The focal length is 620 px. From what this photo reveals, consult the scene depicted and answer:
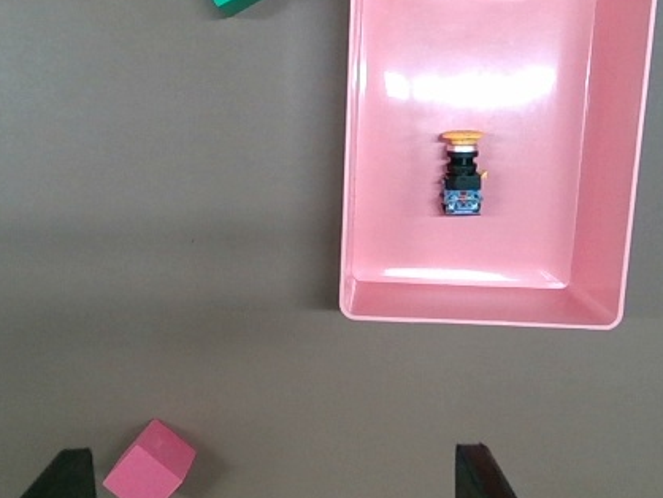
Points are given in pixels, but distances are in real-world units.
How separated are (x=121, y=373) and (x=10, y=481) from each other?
0.19 metres

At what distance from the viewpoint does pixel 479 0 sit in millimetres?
574

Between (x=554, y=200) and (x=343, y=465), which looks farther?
(x=343, y=465)

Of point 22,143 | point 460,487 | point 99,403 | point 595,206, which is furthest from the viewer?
point 99,403

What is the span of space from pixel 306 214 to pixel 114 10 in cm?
27.5

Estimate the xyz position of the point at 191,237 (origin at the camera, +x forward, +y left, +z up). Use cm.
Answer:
(62.8, 14.4, 1.2)

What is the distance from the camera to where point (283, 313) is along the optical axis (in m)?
0.64

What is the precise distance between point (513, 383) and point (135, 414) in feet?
1.33

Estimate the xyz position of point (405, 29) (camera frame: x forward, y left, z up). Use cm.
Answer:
(58.2, -7.0, 21.0)

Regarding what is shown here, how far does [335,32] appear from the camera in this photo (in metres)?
0.58

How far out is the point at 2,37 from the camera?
0.60 m

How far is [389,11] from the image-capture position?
57.9 cm

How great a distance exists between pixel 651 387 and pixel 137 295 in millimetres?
542

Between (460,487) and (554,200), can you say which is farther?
(554,200)

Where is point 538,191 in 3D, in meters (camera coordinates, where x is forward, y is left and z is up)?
(0.607, -0.203, 0.057)

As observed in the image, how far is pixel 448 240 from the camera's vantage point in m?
0.62

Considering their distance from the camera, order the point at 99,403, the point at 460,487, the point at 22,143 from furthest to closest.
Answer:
the point at 99,403, the point at 22,143, the point at 460,487

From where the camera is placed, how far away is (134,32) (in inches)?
23.24

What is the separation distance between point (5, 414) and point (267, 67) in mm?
478

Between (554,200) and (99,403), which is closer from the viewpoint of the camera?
(554,200)

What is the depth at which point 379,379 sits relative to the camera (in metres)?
0.65

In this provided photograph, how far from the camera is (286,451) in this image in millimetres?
671

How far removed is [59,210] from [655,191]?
1.968 ft
